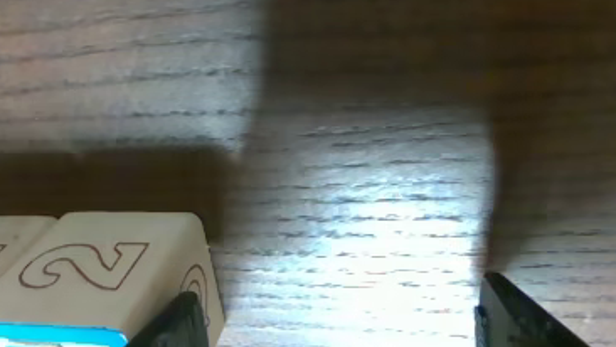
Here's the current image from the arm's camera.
How far away from the viewer does pixel column 261, row 221 sit?
(A) 8 in (B) 4 in
(B) 4 in

Estimate the distance that separates pixel column 182, row 80 and pixel column 26, row 256.
(A) 4 in (B) 2 in
(B) 2 in

Find the depth of pixel column 477, row 329.
(A) 6 in (B) 4 in (C) 9 in
(B) 4 in

How far away from the viewer does pixel column 26, row 256 sit? Round it.
4 in.

Quick one: depth of pixel column 165, row 135?
(A) 4 in (B) 2 in
(A) 4 in

How long would a straight line from pixel column 261, row 221 to pixel column 165, row 135 be?
(A) 2 in (B) 1 in
(B) 1 in

Can you tell how far pixel column 182, row 80 is from the camera?
(A) 4 in (B) 7 in
(A) 4 in

